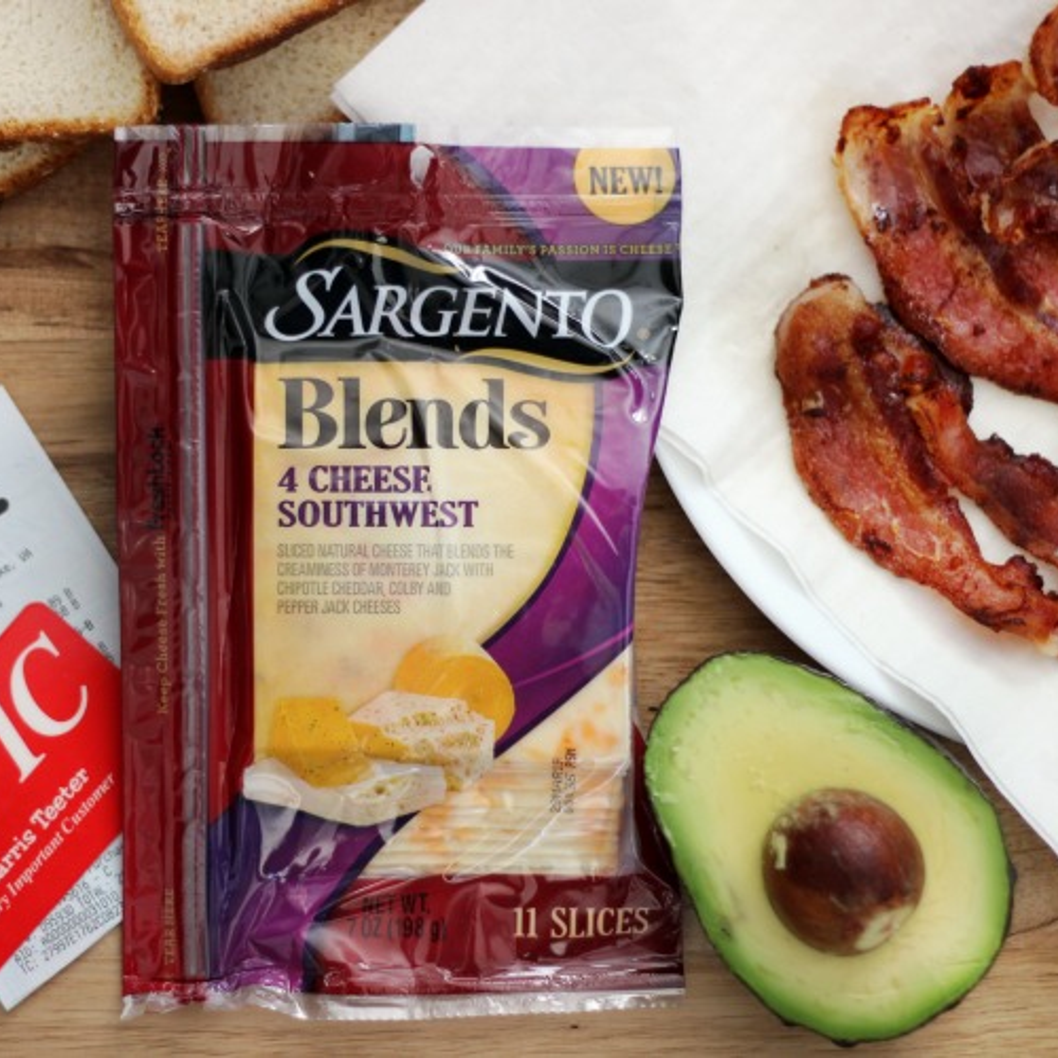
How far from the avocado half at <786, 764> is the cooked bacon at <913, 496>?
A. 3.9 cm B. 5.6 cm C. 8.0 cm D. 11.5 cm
C.
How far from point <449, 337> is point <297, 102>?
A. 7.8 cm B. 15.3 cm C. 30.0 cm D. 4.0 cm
A.
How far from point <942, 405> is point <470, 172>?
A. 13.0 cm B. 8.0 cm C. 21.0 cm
A.
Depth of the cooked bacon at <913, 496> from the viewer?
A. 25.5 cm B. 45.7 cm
B.
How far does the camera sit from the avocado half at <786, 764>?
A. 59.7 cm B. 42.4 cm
B.
